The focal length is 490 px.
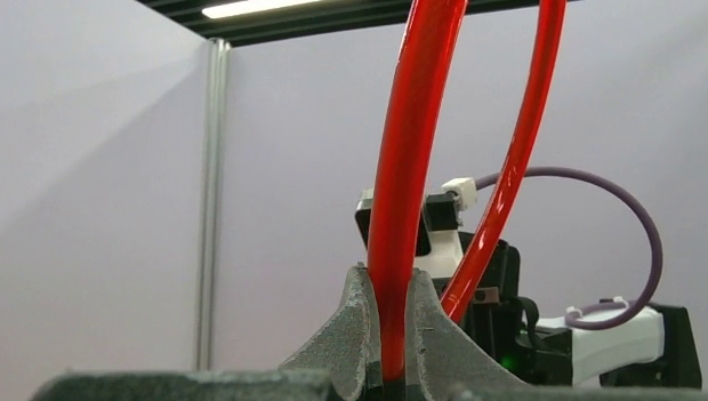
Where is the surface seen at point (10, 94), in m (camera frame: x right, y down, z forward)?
(-0.484, -0.149, 0.749)

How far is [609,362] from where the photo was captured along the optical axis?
43.8 centimetres

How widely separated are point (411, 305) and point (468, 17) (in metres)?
0.89

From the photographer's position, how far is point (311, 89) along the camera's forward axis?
3.362 feet

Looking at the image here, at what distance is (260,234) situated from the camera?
104.2 cm

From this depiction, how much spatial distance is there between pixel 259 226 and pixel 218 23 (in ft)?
9.80

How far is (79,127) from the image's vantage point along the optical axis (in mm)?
839

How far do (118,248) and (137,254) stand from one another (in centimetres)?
4.2

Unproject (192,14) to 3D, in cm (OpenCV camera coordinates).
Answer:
(-107.8, -125.1, 348.2)

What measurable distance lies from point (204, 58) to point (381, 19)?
95.99 inches

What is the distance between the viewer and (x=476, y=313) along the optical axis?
30.2cm

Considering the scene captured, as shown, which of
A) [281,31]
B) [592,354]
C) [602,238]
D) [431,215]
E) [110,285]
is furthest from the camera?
[281,31]

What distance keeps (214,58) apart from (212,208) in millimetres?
325

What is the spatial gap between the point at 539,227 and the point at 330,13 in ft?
9.54

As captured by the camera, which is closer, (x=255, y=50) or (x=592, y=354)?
(x=592, y=354)

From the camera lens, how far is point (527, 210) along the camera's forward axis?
0.82 metres

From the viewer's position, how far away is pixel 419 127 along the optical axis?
0.11 meters

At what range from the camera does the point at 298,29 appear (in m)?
3.56

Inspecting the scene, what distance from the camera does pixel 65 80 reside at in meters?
0.82

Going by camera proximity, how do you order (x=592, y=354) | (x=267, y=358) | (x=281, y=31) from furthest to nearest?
(x=281, y=31) > (x=267, y=358) > (x=592, y=354)

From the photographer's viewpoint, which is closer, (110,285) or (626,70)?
(626,70)

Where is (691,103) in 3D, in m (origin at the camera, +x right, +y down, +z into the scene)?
(0.524, -0.152, 0.723)
